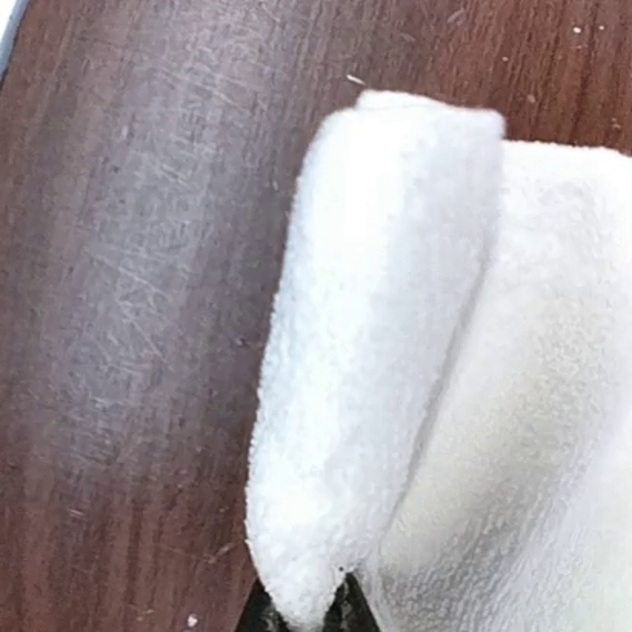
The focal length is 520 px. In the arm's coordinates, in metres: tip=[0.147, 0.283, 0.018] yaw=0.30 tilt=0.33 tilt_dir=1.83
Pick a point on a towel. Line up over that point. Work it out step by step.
Towel: at (518, 425)
Where the gripper would land: (308, 597)
Error right in the image ≈ 0.041 m
Error up in the image ≈ 0.032 m
Image right, in the arm's axes = (cos(yaw), sin(yaw)) = (cos(0.30), sin(0.30)) = (0.955, 0.296)
Image up, in the arm's axes = (-sin(yaw), cos(yaw)) = (-0.296, 0.955)
Move = error right · image right + error up · image up = 0.041 · (0.955, 0.296) + 0.032 · (-0.296, 0.955) = (0.030, 0.043) m
Goal = tip + move = (0.147, 0.283) + (0.030, 0.043) = (0.177, 0.326) m
Distance to move = √(0.030² + 0.043²) = 0.052 m
Lined up before the move (within 0.02 m)? 0.052 ≥ 0.02, so no
